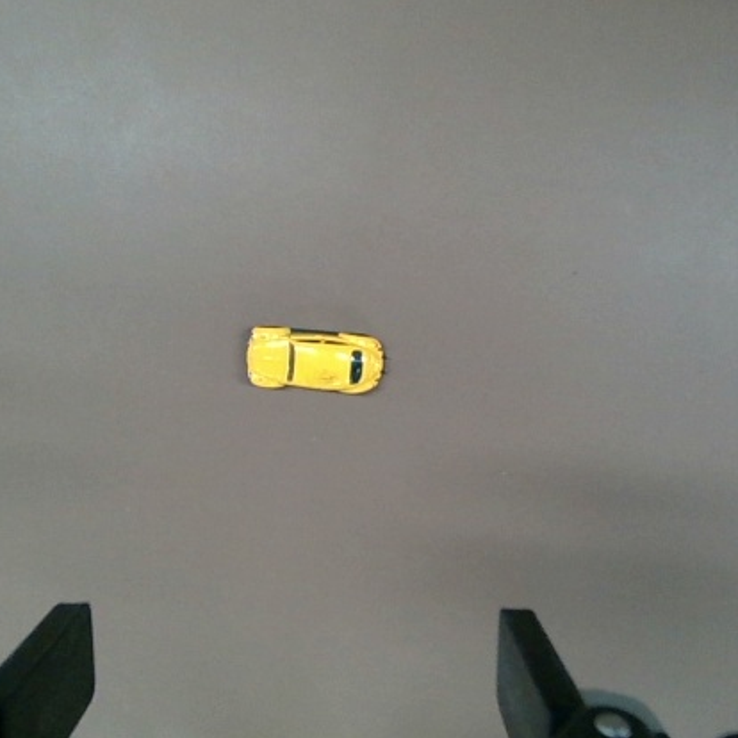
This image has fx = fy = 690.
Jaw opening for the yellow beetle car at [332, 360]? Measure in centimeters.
4.5cm

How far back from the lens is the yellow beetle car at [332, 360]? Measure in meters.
0.521m

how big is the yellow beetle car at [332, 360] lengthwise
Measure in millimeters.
106mm

